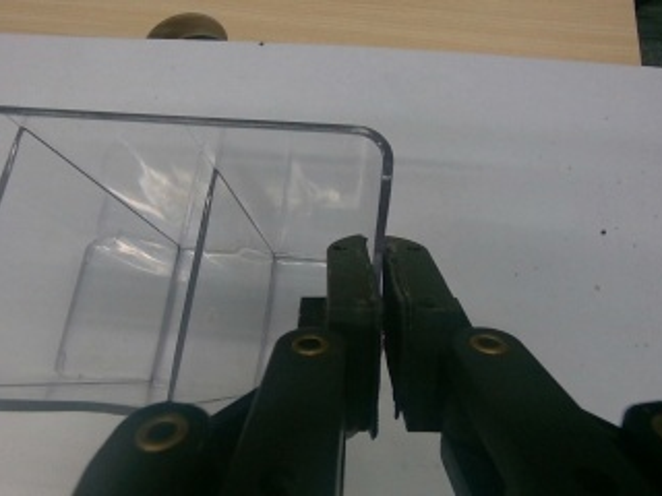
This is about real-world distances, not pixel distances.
Pixel x=358, y=91 and pixel x=36, y=273 are 17 centimetres apart.
Measured from the camera, pixel x=85, y=323 is 19 centimetres away.
The distance from the camera to pixel x=358, y=91 is 21 centimetres.
The depth at pixel x=365, y=466 is 17 centimetres.
The distance between the lens and pixel x=164, y=79 is 22 centimetres.
The z-distance from the camera to pixel x=36, y=273 is 20 centimetres.
